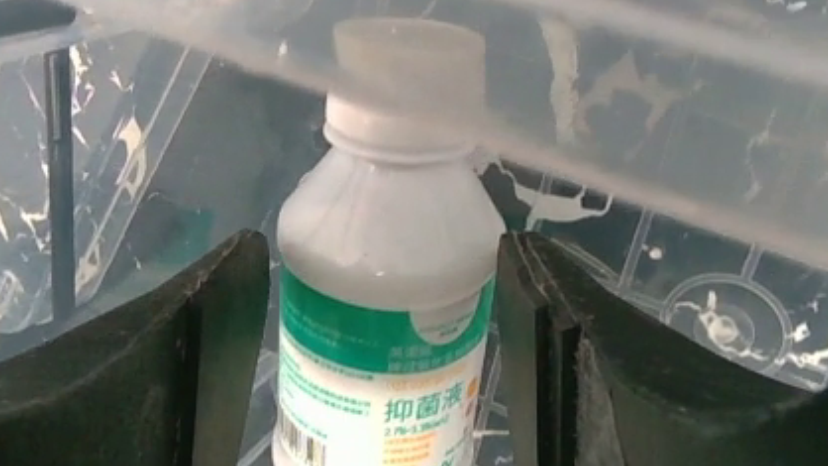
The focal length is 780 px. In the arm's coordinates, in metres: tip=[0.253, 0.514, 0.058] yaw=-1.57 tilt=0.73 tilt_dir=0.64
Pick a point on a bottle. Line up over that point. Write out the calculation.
Bottle: pixel (389, 233)
Spot straight below the gripper: (381, 243)
Error right in the image ≈ 0.006 m
Error up in the image ≈ 0.007 m
Image right, in the arm's axes = (cos(yaw), sin(yaw)) = (cos(-1.57), sin(-1.57)) = (0.001, -1.000)
Image up, in the arm's axes = (-sin(yaw), cos(yaw)) = (1.000, 0.001)
Move = error right × image right + error up × image up = 0.006 × (0.001, -1.000) + 0.007 × (1.000, 0.001) = (0.007, -0.006) m
New position = tip + move = (0.253, 0.514) + (0.007, -0.006) = (0.260, 0.508) m
Distance to move = √(0.007² + (-0.006)²) = 0.009 m
Already lined up (within 0.02 m)? 0.009 < 0.02, so yes
